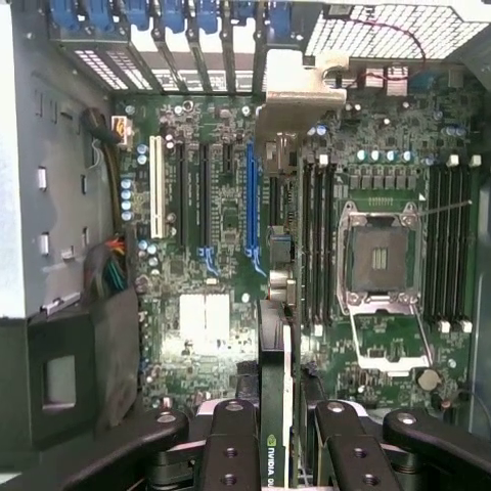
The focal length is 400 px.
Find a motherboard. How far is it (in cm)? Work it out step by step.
Location: (381, 194)
Edge pixels: (136, 258), (474, 238)
Apparent span = √((474 − 136)² + (258 − 238)²) = 339 px
True span ≈ 30.7 cm
Distance = focal length × true span / apparent span = 400 × 30.7 / 339 = 36.2 cm
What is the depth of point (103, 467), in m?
0.079
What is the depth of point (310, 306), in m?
0.365
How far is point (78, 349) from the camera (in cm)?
23.9
